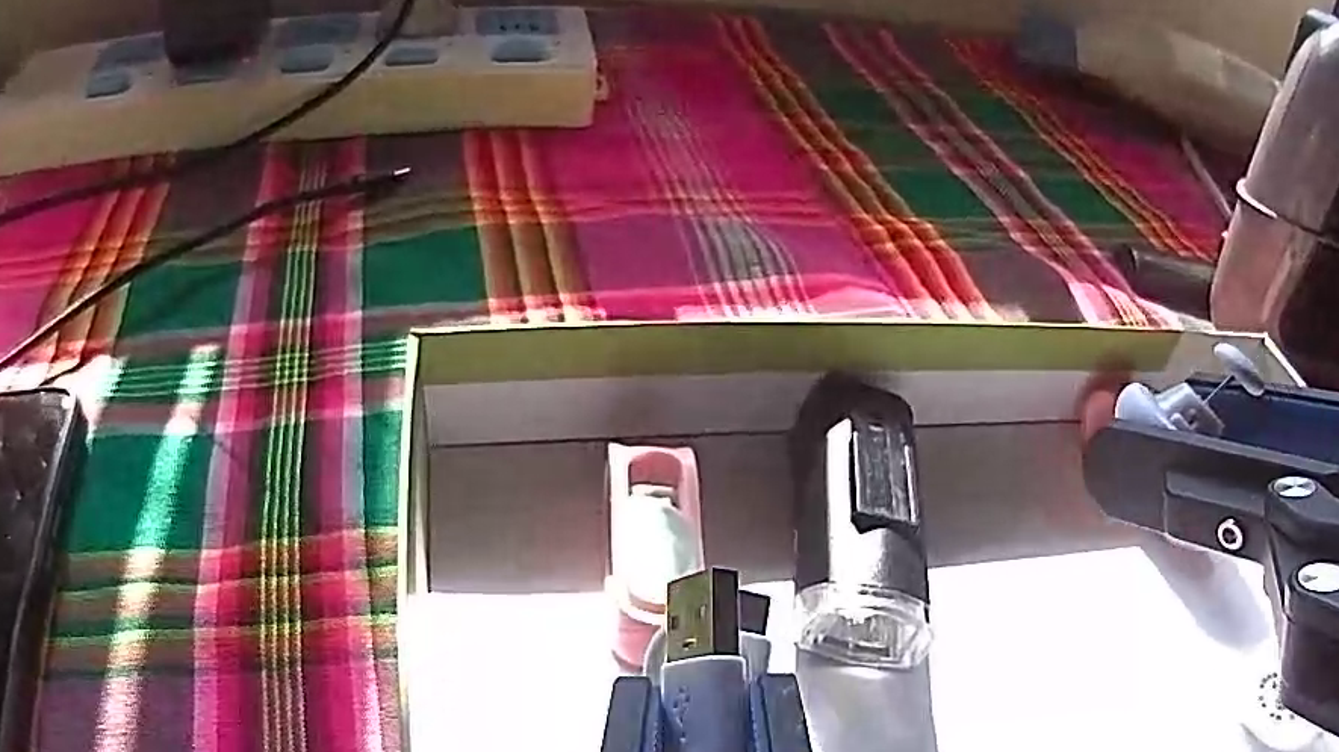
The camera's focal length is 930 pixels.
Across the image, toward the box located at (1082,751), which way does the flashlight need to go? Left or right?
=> Right.
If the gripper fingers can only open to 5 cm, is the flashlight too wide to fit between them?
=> No.
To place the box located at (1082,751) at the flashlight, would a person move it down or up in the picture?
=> Up.
